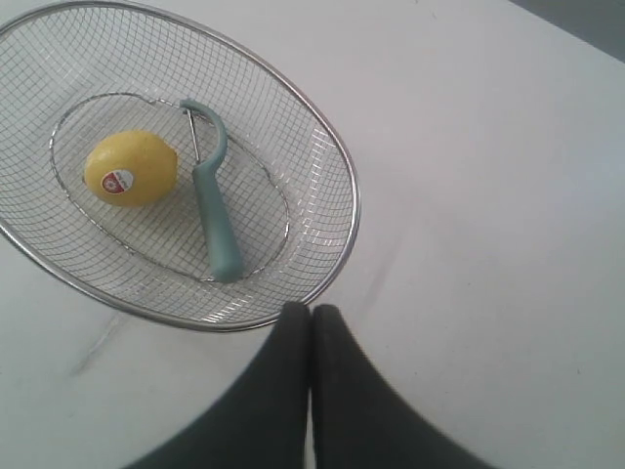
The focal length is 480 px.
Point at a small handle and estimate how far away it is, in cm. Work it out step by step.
Pixel: (225, 254)
Opposite edges: (202, 225), (228, 220)
Size in pixels = √((228 − 202)² + (225 − 220)²) = 26 px
True size ≈ 1.9 cm
Distance from the camera = focal length × true size / size in pixels = 480 × 1.9 / 26 = 35.1 cm
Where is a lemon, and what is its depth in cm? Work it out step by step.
Pixel: (131, 168)
Opposite edges: (130, 130), (130, 205)
Size in pixels = 205 − 130 = 75 px
True size ≈ 5.4 cm
Distance from the camera = focal length × true size / size in pixels = 480 × 5.4 / 75 = 34.6 cm
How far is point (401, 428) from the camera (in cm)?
6.8
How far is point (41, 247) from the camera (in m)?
0.326
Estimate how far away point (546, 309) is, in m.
0.406
